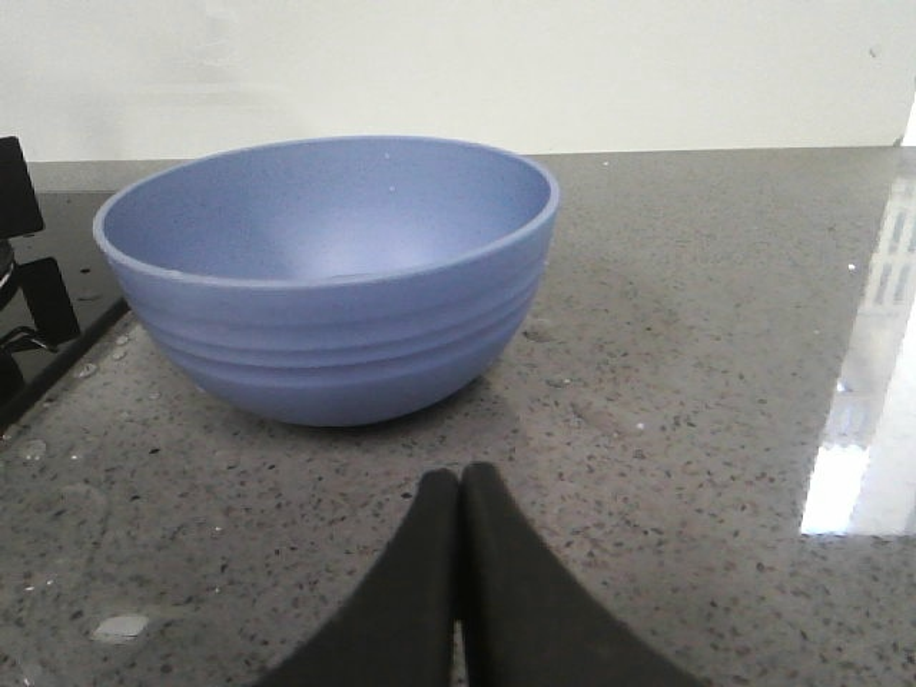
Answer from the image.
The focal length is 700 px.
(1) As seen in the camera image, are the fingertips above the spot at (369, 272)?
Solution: no
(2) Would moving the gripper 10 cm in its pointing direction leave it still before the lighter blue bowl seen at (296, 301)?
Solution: no
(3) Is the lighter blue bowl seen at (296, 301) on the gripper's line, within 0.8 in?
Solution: no
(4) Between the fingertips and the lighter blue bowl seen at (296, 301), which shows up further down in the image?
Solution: the fingertips
